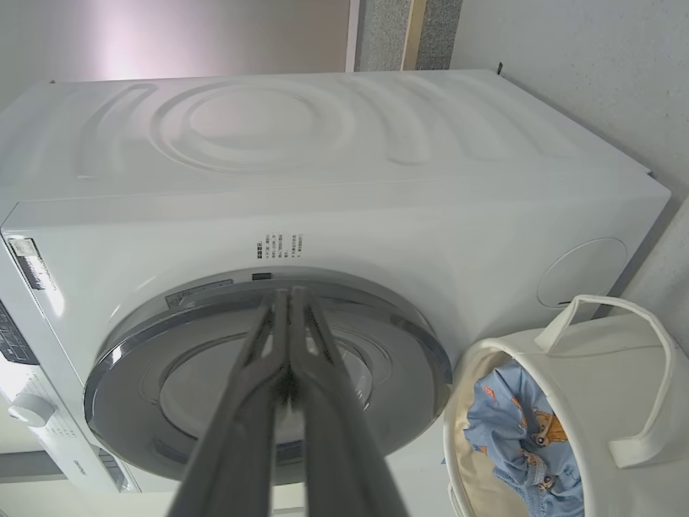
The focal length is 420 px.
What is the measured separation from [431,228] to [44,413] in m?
0.562

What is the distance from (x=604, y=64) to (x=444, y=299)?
390mm

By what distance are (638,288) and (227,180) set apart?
20.73 inches

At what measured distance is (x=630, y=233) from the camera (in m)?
0.510

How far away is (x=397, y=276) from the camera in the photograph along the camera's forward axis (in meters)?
0.475

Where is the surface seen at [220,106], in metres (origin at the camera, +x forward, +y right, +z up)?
(0.571, -0.180, 0.218)

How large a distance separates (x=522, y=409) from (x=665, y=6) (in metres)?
0.486

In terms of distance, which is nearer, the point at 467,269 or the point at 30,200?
the point at 30,200

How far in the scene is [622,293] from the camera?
590 mm

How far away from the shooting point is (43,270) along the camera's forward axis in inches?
14.82

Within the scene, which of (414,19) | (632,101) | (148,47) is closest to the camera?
(632,101)

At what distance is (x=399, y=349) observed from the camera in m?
0.518

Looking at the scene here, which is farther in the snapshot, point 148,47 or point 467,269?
point 148,47

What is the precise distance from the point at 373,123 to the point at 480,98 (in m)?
0.206

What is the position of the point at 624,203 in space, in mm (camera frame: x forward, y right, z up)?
(477, 295, 59)

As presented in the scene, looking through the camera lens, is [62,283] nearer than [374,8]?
Yes

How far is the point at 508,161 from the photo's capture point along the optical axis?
0.509 m

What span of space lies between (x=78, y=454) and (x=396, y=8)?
1081 mm

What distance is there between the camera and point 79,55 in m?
0.996

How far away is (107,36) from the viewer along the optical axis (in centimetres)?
99.3

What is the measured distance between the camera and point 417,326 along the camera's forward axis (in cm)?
47.9

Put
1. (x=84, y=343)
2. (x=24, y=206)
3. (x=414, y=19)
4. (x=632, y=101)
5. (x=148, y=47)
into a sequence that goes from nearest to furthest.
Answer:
(x=24, y=206)
(x=84, y=343)
(x=632, y=101)
(x=414, y=19)
(x=148, y=47)

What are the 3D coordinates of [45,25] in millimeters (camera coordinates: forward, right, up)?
(934, -765, 597)
